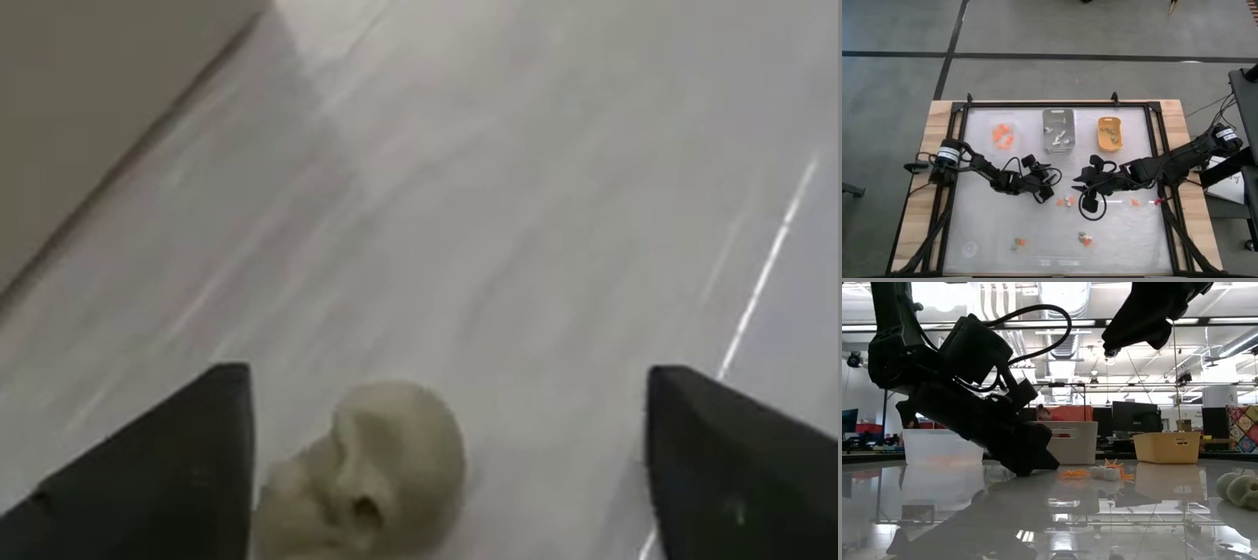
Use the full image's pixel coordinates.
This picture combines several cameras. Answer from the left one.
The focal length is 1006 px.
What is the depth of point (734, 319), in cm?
11.8
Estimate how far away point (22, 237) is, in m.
0.14
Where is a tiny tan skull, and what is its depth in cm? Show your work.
Position in the image: (369, 477)
Edges: (270, 474), (464, 474)
Span in the image = 464 - 270 = 194 px
Physical span ≈ 2.1 cm
Depth = focal length × physical span / span in the image = 1006 × 2.1 / 194 = 10.9 cm
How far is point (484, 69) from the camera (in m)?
0.16
